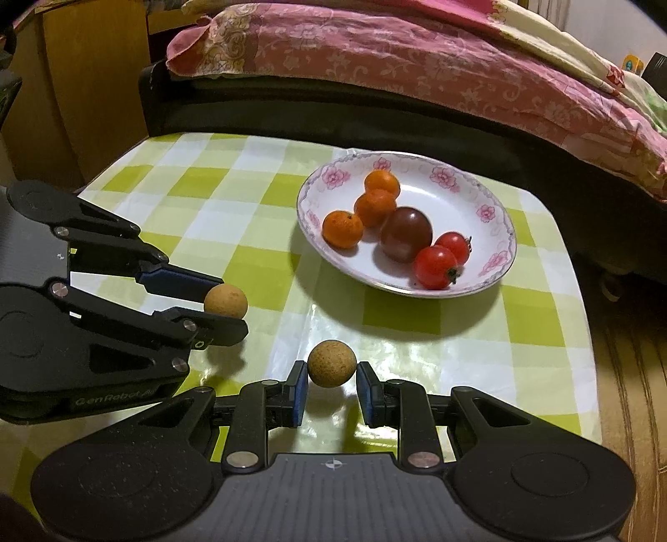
Operator: By what amount is pixel (x=336, y=30) deeper than pixel (x=197, y=294)? No need to be exact.
Robot: 94 mm.
Operator: Find the difference in distance from the camera, pixel (x=543, y=266) versus pixel (x=214, y=348). No need to be exact.
Robot: 52 mm.
Operator: Which is farther from the spot the photo was taken from, pixel (x=187, y=292) or pixel (x=394, y=390)?
Robot: Pixel (x=187, y=292).
Operator: distance from camera to pixel (x=156, y=335)? No need to be exact.
Robot: 98 mm.
